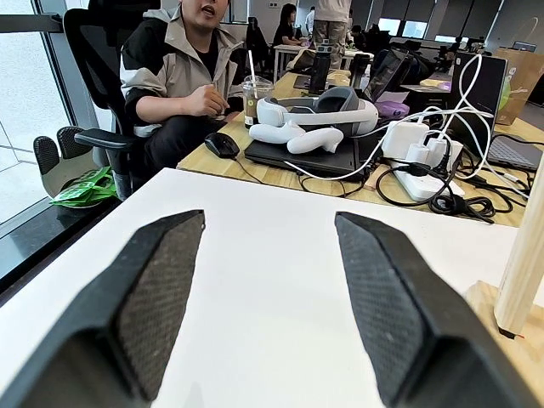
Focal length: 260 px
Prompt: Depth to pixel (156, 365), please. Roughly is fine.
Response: about 65 mm

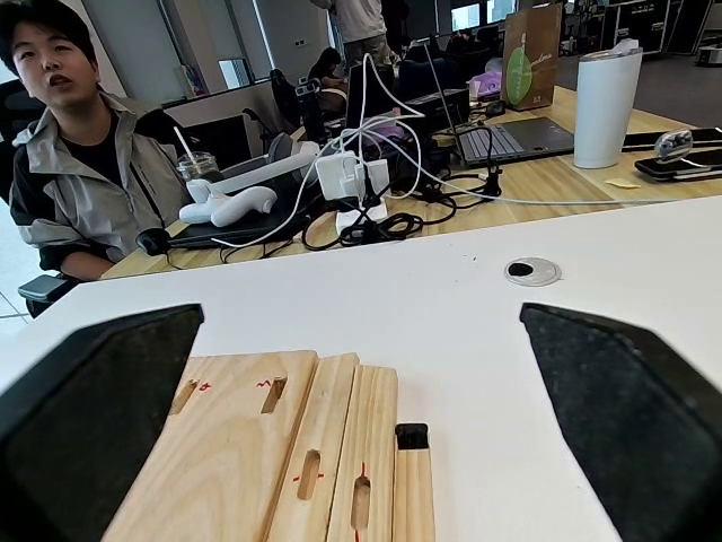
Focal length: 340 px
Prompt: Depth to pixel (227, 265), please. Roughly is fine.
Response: about 566 mm

